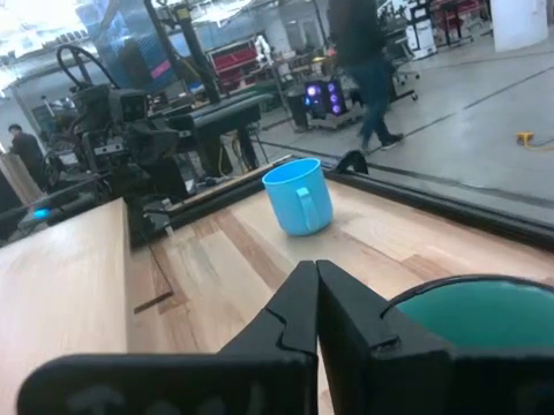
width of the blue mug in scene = 8 centimeters
